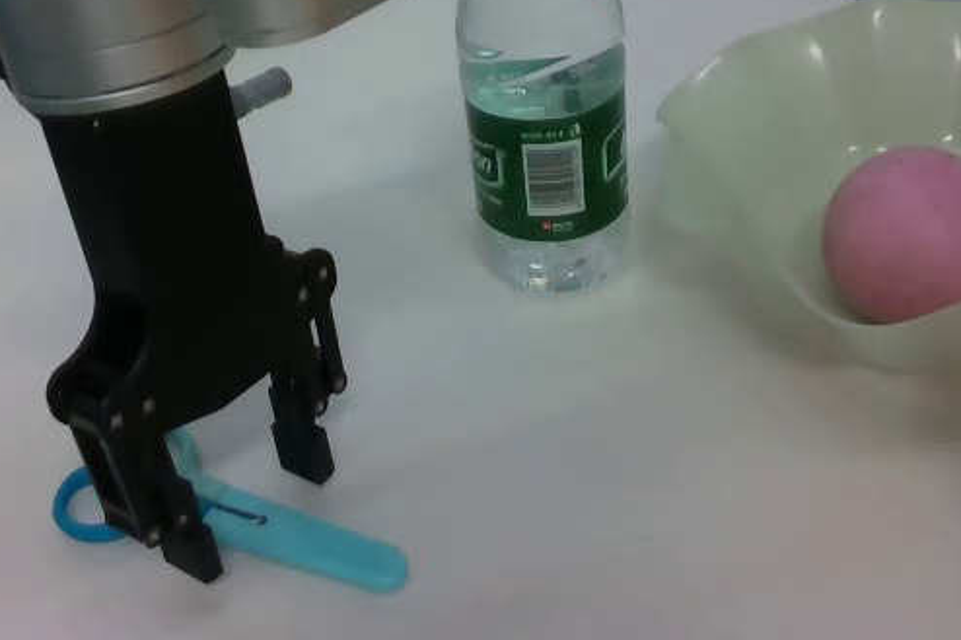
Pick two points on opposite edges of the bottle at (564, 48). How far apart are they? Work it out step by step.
Actual size ~ 5.9 cm
Edges: (458, 51), (625, 47)
Size in pixels = sqrt((625 - 458)**2 + (51 - 47)**2) = 167 px
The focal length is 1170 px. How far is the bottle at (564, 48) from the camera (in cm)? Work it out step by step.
Depth = focal length * actual size / size in pixels = 1170 * 5.9 / 167 = 41.3 cm
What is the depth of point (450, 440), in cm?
40.3
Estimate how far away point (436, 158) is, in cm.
55.6
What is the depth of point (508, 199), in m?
0.439
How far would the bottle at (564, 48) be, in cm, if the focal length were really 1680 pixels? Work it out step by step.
Depth = focal length * actual size / size in pixels = 1680 * 5.9 / 167 = 59.4 cm
